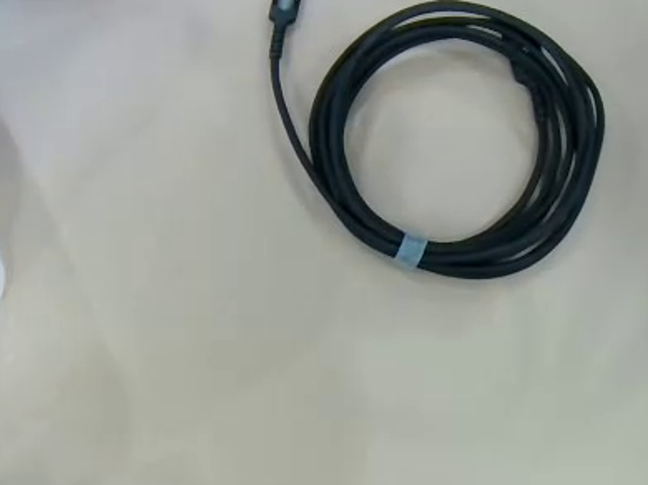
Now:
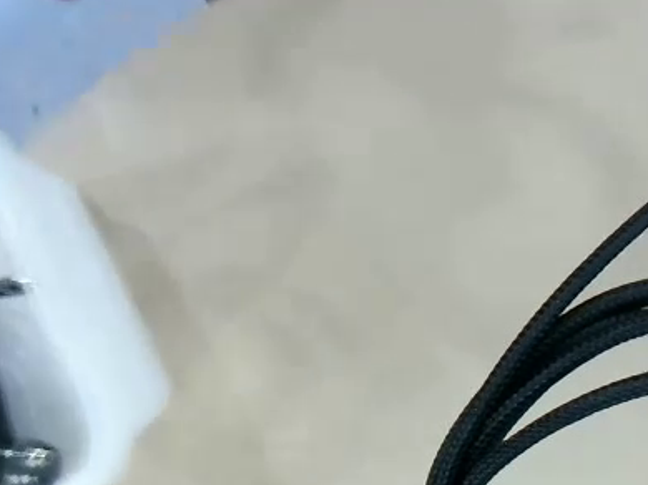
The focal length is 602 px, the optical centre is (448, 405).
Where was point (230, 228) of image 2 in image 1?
[87, 97]
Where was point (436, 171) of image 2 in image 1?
[316, 25]
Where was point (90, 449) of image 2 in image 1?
out of view
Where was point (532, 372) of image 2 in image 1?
moved
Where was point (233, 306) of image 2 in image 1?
[82, 181]
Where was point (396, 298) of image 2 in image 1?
[267, 156]
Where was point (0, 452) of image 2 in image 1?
out of view
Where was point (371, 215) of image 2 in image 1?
[242, 70]
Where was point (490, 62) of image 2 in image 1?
out of view
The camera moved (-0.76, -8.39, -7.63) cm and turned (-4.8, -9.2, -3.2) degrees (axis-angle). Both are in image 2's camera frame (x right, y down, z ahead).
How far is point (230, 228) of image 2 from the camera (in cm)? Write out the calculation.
Match in image 1: (87, 97)
Lens distortion: too large to triangulate
Depth by eye ~ 32.9 cm
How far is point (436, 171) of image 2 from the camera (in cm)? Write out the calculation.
Match in image 1: (316, 25)
Lens distortion: too large to triangulate
Depth by eye ~ 32.3 cm
